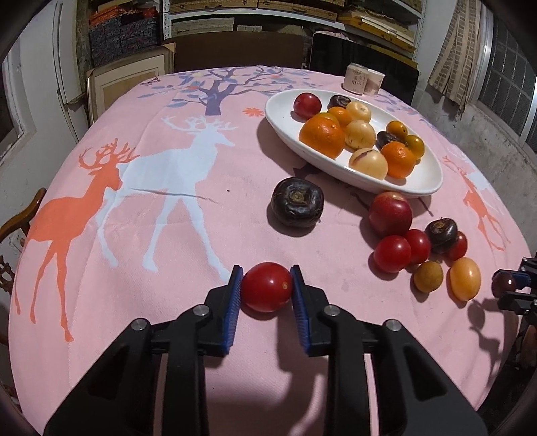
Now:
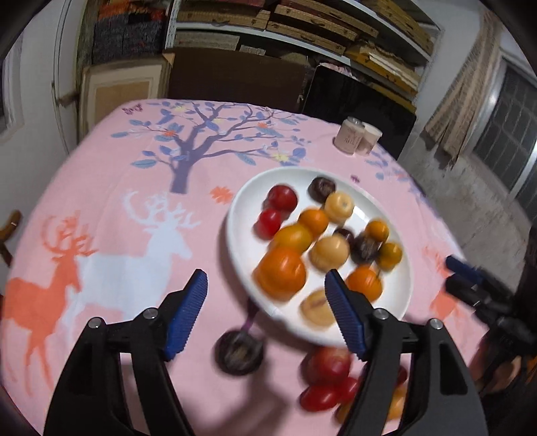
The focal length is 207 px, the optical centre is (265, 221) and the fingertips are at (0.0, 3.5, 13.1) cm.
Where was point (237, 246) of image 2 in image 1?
[278, 125]
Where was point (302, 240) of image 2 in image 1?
[333, 121]
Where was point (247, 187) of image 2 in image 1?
[275, 96]
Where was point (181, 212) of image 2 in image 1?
[219, 122]
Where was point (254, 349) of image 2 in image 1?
[313, 191]
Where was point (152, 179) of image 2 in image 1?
[187, 110]
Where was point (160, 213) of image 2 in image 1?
[200, 124]
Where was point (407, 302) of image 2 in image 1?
[440, 182]
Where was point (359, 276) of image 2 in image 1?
[390, 146]
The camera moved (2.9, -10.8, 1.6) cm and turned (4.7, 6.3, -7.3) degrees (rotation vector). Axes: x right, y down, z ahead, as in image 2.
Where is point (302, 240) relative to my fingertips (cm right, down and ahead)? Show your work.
In image 1: (333, 121)
Lens distortion: too large to triangulate
Estimated depth: about 21.2 cm
Right of the camera = (x - centre x) * depth / focal length = (302 - 265) * 21.2 / 207 = 3.8 cm
Down from the camera = (y - centre y) * depth / focal length = (240 - 221) * 21.2 / 207 = 1.9 cm
From the fingertips = (right, down, depth) - fingertips = (3.8, 1.9, 21.2) - (0.0, 3.5, 13.1) = (3.8, -1.6, 8.1) cm
Between the fingers? no
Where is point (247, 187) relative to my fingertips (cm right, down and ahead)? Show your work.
In image 1: (275, 96)
Lens distortion: too large to triangulate
Estimated depth: about 24.5 cm
Right of the camera = (x - centre x) * depth / focal length = (247 - 265) * 24.5 / 207 = -2.1 cm
Down from the camera = (y - centre y) * depth / focal length = (187 - 221) * 24.5 / 207 = -4.0 cm
From the fingertips = (right, down, depth) - fingertips = (-2.1, -4.0, 24.5) - (0.0, 3.5, 13.1) = (-2.1, -7.5, 11.4) cm
Between the fingers? no
